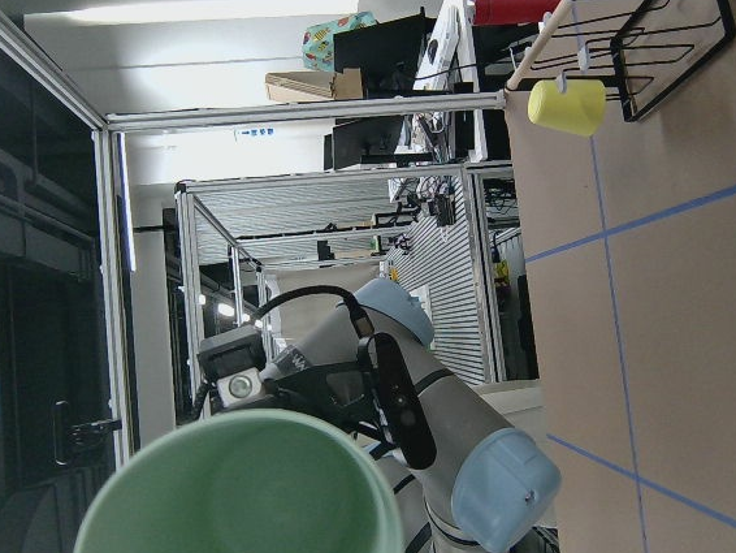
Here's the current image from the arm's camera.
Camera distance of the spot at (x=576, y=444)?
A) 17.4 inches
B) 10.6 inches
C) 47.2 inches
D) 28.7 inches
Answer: C)
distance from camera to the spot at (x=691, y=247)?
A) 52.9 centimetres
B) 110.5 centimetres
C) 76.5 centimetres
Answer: C)
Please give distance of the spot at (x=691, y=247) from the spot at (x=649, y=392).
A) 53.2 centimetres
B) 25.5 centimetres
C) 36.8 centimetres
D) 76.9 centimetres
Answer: B)
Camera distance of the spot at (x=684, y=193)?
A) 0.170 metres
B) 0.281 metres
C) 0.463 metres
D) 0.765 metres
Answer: D)
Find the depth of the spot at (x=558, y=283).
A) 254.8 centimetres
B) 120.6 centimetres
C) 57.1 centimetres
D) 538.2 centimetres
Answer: B)
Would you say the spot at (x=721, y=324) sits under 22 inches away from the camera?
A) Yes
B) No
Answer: B)
